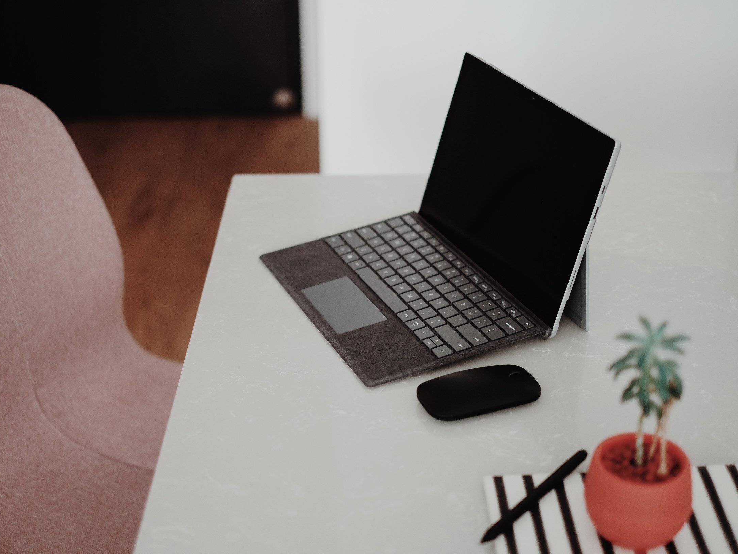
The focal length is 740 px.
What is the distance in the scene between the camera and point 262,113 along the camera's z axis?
3387 mm

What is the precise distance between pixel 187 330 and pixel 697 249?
1.48 meters

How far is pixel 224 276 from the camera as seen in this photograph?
2.97ft

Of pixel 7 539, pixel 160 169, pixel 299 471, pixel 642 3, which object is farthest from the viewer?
pixel 160 169

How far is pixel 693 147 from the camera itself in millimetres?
1765

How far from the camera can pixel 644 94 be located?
1.73m

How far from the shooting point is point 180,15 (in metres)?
3.13

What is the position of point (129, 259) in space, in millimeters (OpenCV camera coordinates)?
(-793, -58, 2415)

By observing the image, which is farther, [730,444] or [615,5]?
[615,5]

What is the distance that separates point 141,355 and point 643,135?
128 centimetres

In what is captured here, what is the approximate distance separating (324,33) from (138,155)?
1508mm

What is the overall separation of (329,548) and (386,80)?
1445 mm

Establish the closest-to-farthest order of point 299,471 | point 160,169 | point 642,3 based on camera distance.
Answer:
point 299,471 < point 642,3 < point 160,169

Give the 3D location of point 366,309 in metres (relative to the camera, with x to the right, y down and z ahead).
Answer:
(0.00, 0.04, 0.84)

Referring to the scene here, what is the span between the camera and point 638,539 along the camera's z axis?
54 centimetres

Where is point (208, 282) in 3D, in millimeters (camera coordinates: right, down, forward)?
(-196, 7, 894)

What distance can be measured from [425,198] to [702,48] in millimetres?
1013

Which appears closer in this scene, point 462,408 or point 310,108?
point 462,408

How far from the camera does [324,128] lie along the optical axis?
1.93 m

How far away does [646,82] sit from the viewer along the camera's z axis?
67.6 inches

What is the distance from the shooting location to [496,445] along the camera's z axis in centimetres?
66

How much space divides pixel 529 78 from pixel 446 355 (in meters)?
1.19

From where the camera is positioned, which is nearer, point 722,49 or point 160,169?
point 722,49
